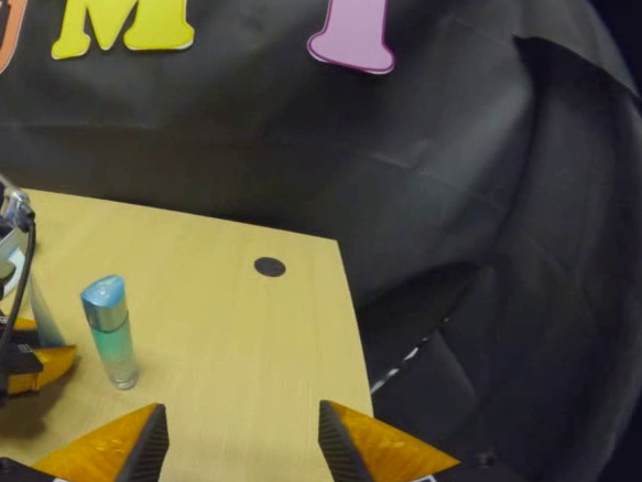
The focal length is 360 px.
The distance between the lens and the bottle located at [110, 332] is 26.0cm.
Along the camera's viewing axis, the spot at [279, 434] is 34.5cm out.
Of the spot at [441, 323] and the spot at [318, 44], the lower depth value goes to the spot at [318, 44].
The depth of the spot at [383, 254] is 84.7cm.
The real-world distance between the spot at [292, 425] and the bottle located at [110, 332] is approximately 24.7cm.
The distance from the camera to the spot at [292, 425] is 36.3cm.
